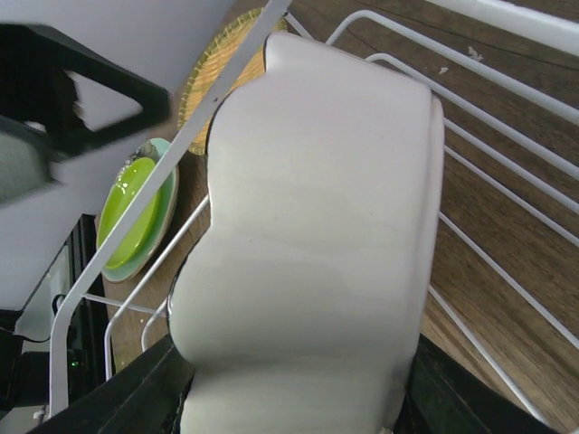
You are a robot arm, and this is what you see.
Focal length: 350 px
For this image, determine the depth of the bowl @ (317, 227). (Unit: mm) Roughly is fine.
Approximately 70mm.

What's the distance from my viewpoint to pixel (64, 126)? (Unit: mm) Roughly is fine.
178mm.

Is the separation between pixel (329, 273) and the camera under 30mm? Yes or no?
no

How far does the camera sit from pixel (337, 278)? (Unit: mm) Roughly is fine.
Depth: 70mm.

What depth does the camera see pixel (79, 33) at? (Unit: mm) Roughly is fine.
The depth is 493mm.

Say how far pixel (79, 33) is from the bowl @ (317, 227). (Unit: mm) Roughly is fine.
That's roughly 580mm.

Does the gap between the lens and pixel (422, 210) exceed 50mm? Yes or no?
yes

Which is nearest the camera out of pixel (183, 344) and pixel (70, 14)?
That would be pixel (183, 344).

